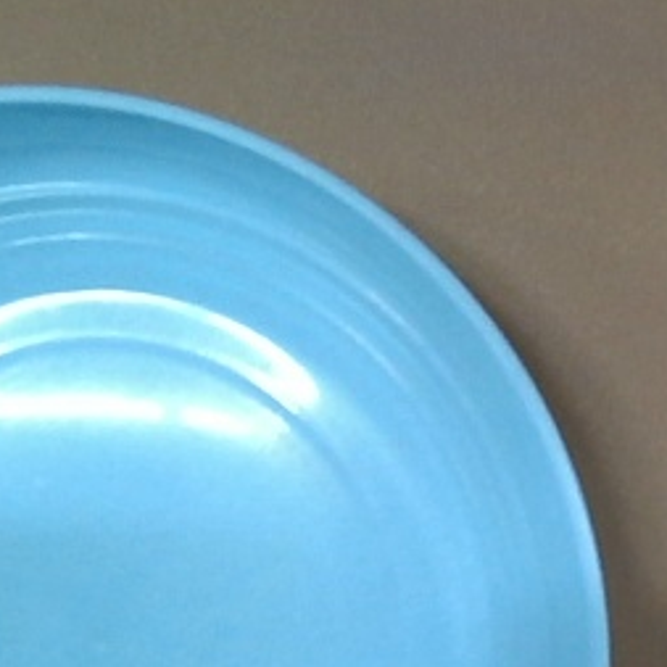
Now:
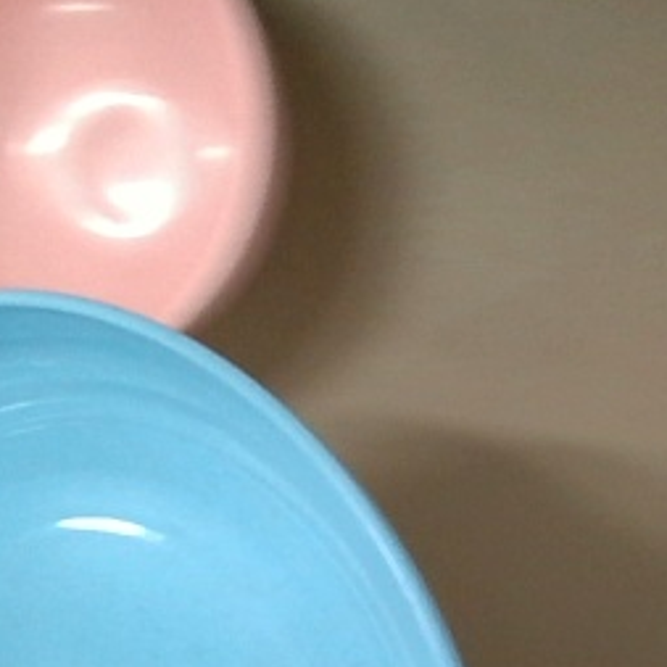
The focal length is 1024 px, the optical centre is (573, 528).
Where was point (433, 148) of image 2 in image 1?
out of view
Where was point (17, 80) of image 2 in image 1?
out of view
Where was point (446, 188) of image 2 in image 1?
out of view
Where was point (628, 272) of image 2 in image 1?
out of view
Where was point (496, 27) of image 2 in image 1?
out of view
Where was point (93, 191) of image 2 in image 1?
out of view
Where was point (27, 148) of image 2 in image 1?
out of view
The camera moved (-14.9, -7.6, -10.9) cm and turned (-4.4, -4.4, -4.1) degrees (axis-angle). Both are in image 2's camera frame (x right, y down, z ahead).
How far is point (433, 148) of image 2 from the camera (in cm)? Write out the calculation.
Same point in image 1: out of view, so can't triangulate
Depth ≈ 30.4 cm
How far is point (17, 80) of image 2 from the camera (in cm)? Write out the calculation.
Same point in image 1: out of view, so can't triangulate
Depth ≈ 30.0 cm
